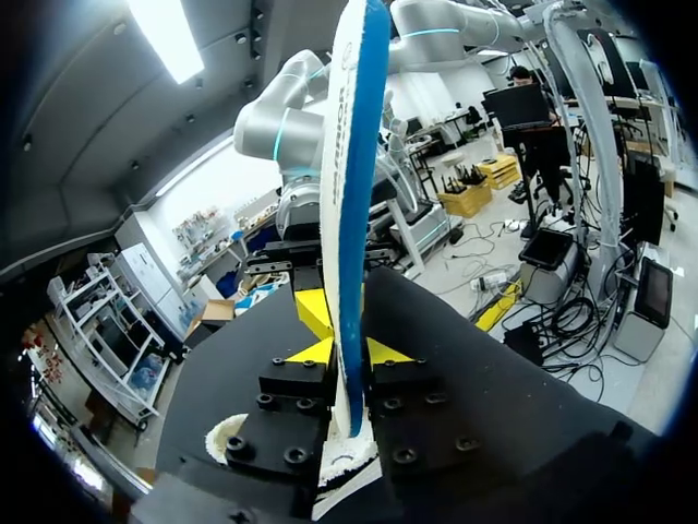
In this photo, of the spot at (207, 272) and the spot at (190, 334), the more distant one is the spot at (207, 272).
The range from the camera to the spot at (178, 118) is 2.71 metres.
Comparing how far the spot at (432, 119) and the spot at (304, 195) are from the camera, the farther is the spot at (432, 119).
Looking at the spot at (428, 183) and the spot at (505, 189), the one further back is the spot at (428, 183).
The distance from the spot at (207, 272) to the spot at (428, 183) is 4.28 metres.
